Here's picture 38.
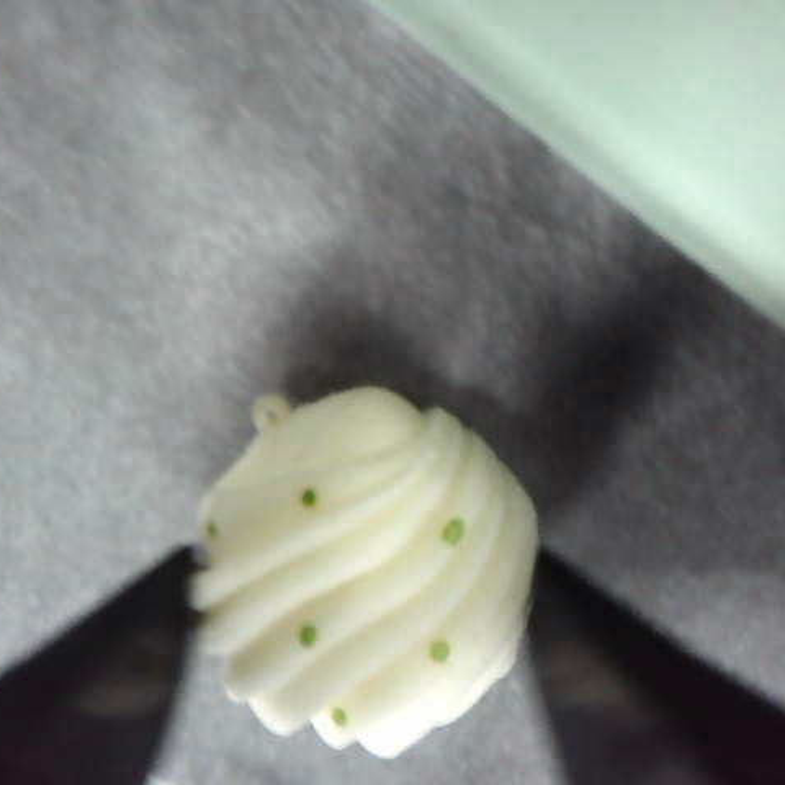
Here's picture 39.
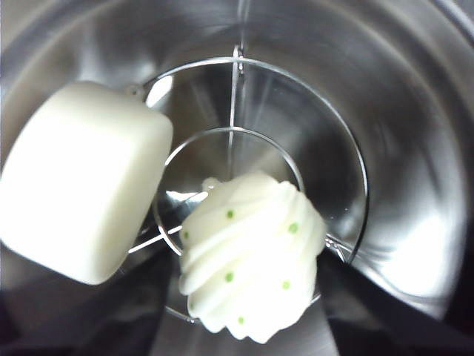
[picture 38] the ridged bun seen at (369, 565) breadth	0.05 metres
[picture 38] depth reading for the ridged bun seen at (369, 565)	0.10 metres
